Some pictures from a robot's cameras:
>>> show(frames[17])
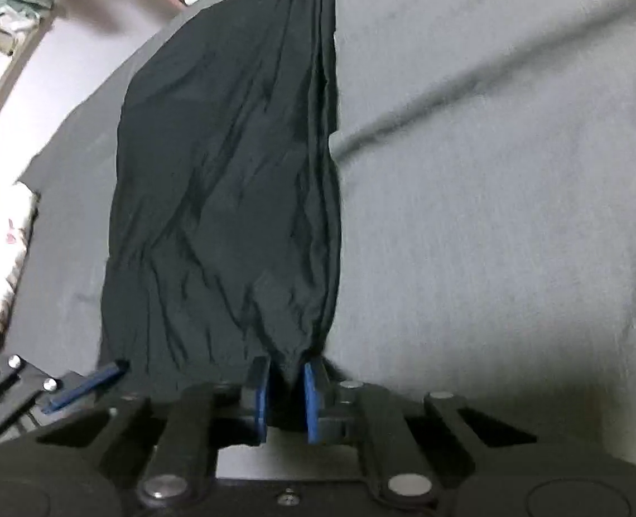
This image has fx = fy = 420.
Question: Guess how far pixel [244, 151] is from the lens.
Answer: Depth: 236 mm.

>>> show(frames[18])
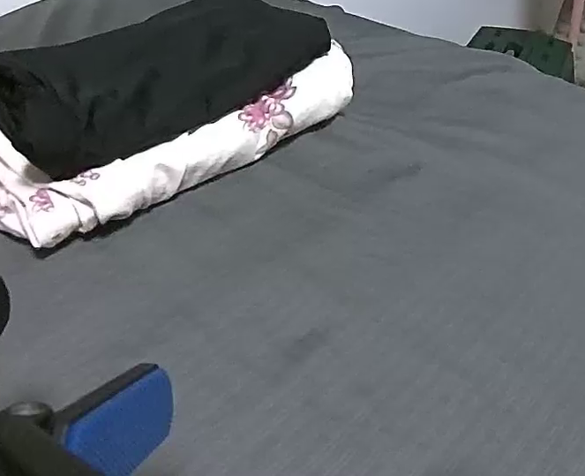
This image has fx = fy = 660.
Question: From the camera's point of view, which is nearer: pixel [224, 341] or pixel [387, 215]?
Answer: Pixel [224, 341] is closest.

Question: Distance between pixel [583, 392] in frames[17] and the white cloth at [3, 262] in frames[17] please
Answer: The distance is about 630 mm.

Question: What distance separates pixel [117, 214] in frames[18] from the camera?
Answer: About 343 mm from the camera.

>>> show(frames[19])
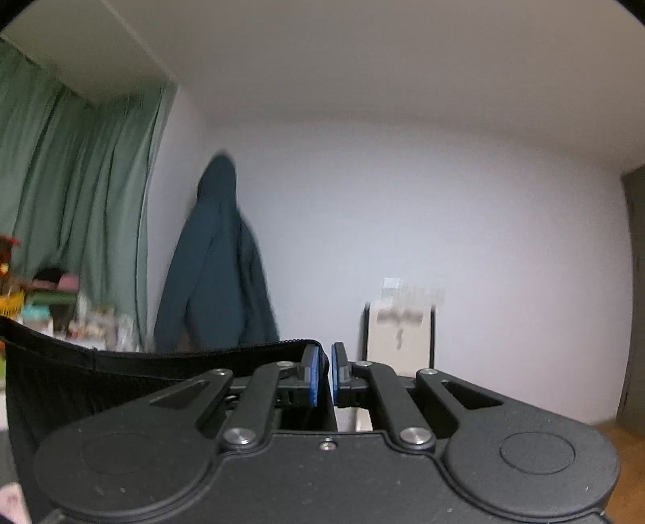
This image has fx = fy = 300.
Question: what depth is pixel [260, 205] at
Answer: Close to 1533 mm.

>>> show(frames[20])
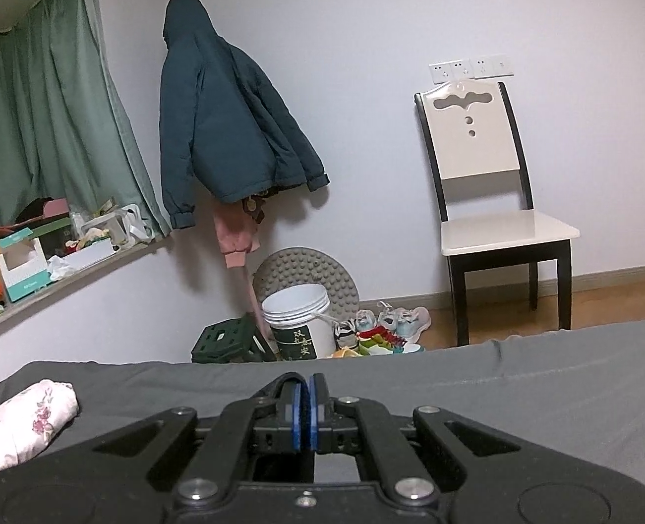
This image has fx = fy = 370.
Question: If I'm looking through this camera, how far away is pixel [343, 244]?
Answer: Roughly 1563 mm from the viewpoint.

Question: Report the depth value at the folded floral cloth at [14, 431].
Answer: The depth is 342 mm.

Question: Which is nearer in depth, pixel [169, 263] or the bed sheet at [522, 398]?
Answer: Closer: the bed sheet at [522, 398]

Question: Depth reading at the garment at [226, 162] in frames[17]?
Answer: 242 mm from the camera.

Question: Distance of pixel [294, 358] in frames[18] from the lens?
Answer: It's about 276 mm away.

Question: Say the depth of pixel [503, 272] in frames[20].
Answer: 1390 mm, roughly.

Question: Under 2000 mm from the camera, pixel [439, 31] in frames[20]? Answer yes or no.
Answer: Yes

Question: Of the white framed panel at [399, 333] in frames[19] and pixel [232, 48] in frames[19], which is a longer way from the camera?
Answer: My answer is the white framed panel at [399, 333] in frames[19].

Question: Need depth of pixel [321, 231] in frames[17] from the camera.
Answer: That's 191 mm.

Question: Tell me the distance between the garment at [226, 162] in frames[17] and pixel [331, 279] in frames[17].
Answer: They're about 110 mm apart.

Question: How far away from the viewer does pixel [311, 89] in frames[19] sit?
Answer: Somewhere near 1311 mm.

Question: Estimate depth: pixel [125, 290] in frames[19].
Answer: It's 1078 mm away.

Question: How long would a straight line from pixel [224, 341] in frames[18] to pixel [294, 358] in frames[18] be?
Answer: Just about 32 mm.

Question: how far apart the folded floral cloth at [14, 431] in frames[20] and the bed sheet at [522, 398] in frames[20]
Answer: approx 627 mm

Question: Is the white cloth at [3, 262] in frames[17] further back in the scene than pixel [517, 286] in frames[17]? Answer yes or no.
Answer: Yes

